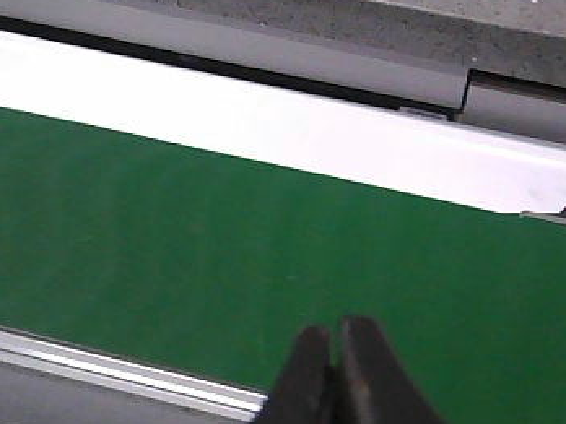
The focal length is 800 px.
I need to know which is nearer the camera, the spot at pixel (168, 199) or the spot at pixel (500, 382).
The spot at pixel (500, 382).
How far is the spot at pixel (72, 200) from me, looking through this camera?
41.7 centimetres.
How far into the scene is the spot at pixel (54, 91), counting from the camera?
61.7 centimetres.
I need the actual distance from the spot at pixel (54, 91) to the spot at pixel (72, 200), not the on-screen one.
22.7 centimetres.
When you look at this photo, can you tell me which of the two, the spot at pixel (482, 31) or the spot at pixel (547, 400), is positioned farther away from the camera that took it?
The spot at pixel (482, 31).
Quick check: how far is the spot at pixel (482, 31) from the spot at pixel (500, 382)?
29.2 centimetres.
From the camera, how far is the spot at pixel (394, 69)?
60.9 centimetres.
